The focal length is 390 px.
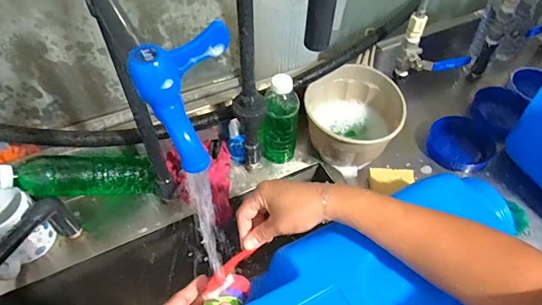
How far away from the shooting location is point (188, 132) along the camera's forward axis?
282mm

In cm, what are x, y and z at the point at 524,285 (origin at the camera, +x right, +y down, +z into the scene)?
(21.5, 11.3, 30.7)

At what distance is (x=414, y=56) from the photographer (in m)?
0.667

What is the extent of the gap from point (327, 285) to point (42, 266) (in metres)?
0.480

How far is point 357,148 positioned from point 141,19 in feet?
1.329

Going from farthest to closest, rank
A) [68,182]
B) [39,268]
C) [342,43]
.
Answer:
[342,43]
[39,268]
[68,182]

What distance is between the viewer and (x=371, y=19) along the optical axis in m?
0.827

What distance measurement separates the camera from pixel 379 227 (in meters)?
0.375

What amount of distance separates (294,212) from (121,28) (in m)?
0.233

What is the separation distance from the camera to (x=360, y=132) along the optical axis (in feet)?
2.319

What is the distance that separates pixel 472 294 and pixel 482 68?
2.097 feet

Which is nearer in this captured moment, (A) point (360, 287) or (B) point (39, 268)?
(A) point (360, 287)

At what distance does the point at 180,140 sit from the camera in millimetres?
280

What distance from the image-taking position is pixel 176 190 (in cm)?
65.9

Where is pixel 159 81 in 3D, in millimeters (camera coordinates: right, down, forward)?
(-70, -45, 261)

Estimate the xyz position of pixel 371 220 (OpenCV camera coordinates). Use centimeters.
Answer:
(10.1, 6.8, 37.7)

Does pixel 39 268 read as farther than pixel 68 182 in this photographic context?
Yes

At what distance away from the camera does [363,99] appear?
29.02 inches

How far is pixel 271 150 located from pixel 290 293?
0.343 metres

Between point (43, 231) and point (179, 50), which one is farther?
point (43, 231)

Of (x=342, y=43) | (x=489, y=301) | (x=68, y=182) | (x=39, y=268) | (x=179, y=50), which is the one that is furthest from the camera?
(x=342, y=43)

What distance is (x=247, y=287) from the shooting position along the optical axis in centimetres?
42.0

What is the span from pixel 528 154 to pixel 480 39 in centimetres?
27.6
